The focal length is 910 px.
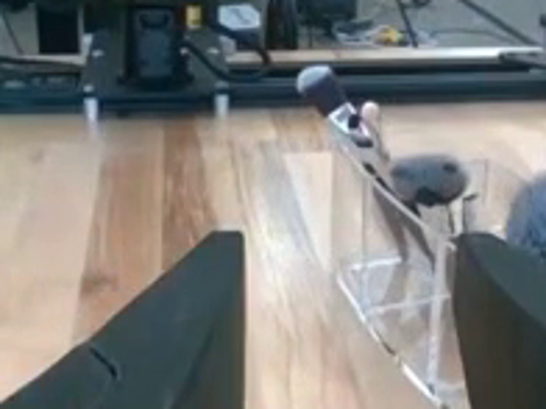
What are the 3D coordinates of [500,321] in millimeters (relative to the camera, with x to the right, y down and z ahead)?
(22, 11, 90)

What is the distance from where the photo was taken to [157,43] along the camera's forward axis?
725 mm

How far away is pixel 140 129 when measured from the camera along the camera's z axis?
2.306ft

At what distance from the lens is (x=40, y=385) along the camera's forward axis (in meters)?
0.069

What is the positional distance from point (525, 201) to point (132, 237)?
30.0 cm

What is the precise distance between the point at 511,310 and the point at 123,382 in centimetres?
3.8

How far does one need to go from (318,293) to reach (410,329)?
0.055m

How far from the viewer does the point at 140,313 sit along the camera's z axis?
0.270ft

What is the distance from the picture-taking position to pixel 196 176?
62.0 cm

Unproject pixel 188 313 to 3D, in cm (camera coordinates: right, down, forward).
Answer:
(-0.8, 0.9, 8.2)

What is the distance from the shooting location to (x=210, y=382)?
0.254 ft

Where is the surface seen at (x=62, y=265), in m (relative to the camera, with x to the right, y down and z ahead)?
(-0.116, 0.033, 0.504)

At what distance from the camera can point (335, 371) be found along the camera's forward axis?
41.9 cm

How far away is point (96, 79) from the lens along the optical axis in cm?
74.1

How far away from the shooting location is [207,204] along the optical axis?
578mm
